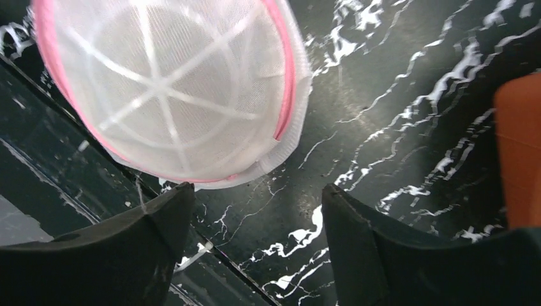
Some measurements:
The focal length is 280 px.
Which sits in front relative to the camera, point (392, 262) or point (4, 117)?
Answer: point (392, 262)
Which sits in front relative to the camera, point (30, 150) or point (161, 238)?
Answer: point (161, 238)
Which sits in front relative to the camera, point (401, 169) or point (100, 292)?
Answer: point (100, 292)
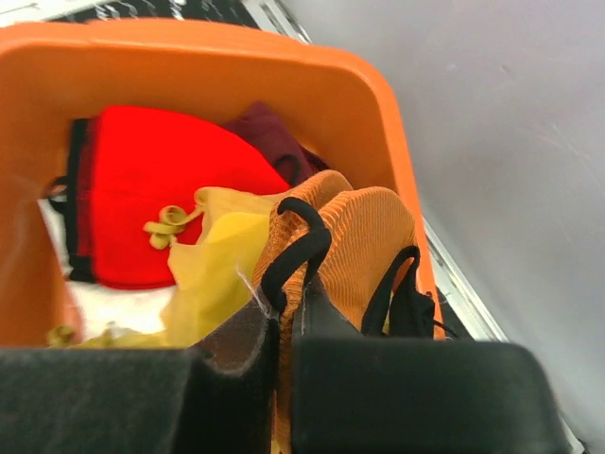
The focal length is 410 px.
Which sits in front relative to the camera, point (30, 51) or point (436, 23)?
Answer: point (30, 51)
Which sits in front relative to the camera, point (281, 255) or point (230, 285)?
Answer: point (281, 255)
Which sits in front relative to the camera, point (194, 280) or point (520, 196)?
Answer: point (194, 280)
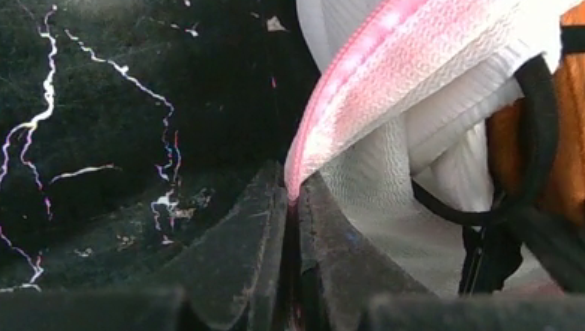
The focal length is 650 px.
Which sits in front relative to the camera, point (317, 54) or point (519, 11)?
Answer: point (519, 11)
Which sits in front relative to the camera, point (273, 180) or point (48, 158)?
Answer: point (273, 180)
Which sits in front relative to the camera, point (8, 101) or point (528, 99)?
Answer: point (528, 99)
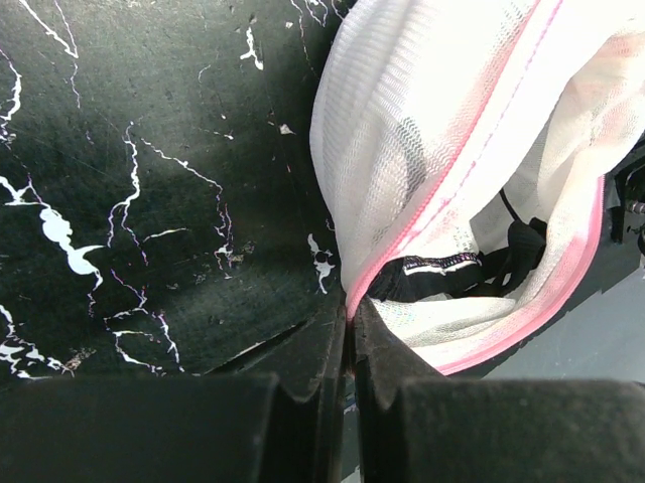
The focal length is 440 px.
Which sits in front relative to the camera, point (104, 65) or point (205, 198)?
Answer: point (104, 65)
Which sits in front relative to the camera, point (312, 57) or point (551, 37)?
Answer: point (551, 37)
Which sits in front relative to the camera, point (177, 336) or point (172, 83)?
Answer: point (172, 83)
